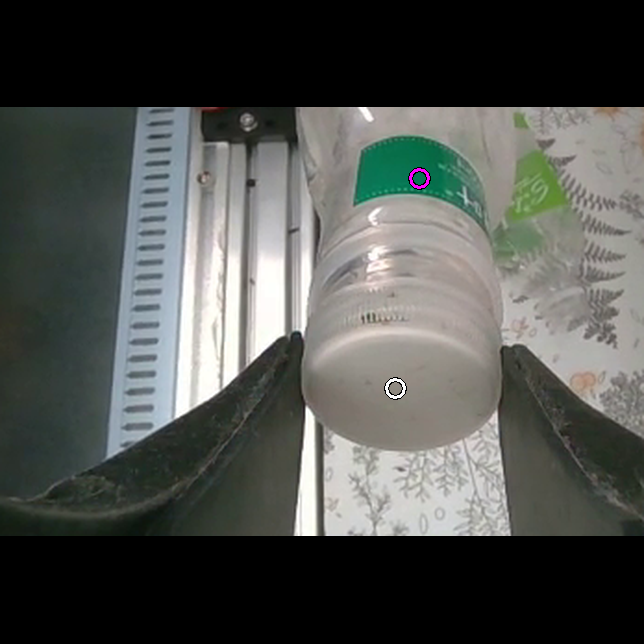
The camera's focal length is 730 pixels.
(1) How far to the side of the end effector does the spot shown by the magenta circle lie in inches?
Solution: right by 0.1
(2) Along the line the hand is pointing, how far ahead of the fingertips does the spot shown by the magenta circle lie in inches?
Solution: 1.4
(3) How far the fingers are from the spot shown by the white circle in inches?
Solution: 0.5
